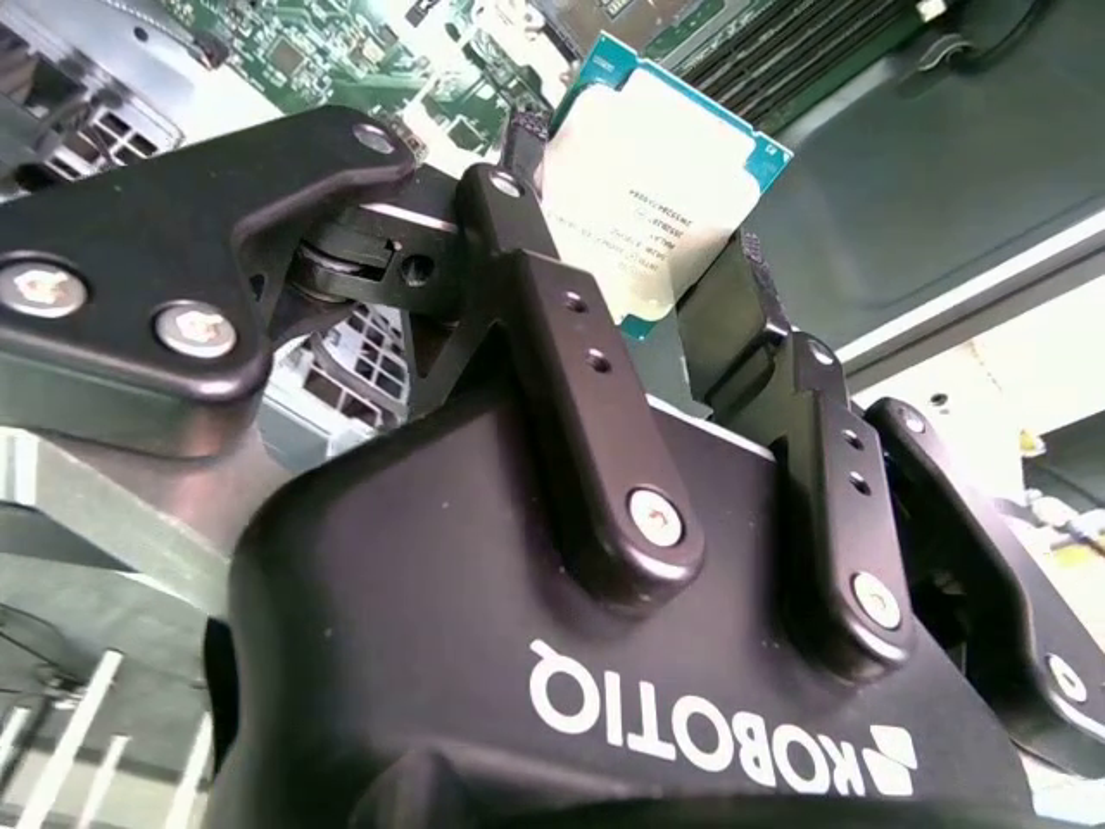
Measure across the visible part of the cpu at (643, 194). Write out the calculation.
Real size ~ 4.0 cm
Endpoints: (553, 136), (723, 246)
Size in the image = sqrt((723 - 553)**2 + (246 - 136)**2) = 202 px
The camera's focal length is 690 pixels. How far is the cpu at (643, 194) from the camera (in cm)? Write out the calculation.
Depth = focal length * real size / size in the image = 690 * 4.0 / 202 = 13.7 cm
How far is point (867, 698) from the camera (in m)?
0.067
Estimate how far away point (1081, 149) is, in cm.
19.2
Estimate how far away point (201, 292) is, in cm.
6.3
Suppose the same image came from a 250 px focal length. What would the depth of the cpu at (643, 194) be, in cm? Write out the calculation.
Depth = focal length * real size / size in the image = 250 * 4.0 / 202 = 5.0 cm
